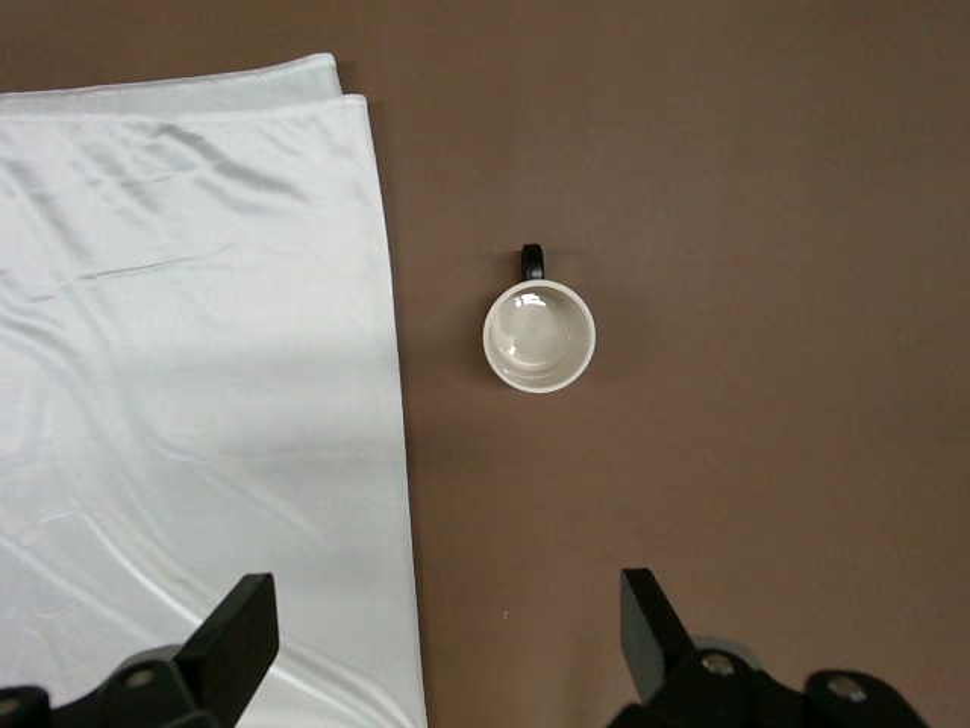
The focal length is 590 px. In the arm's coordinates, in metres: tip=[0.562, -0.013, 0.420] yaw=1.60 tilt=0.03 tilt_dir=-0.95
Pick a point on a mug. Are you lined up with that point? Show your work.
Mug: pixel (537, 338)
Where the gripper would land: (485, 369)
Offset right in the picture ≈ 0.051 m
Offset up in the picture ≈ 0.031 m
Picture right, in the arm's axes = (cos(yaw), sin(yaw)) = (cos(1.60), sin(1.60)) = (-0.029, 1.000)
Picture up, in the arm's axes = (-sin(yaw), cos(yaw)) = (-1.000, -0.029)
Move = offset right × picture right + offset up × picture up = 0.051 × (-0.029, 1.000) + 0.031 × (-1.000, -0.029) = (-0.032, 0.050) m
Goal = tip + move = (0.562, -0.013) + (-0.032, 0.050) = (0.530, 0.037) m
Length of the move = √((-0.032)² + 0.050²) = 0.059 m
Lined up (within 0.02 m)? 0.059 ≥ 0.02, so no
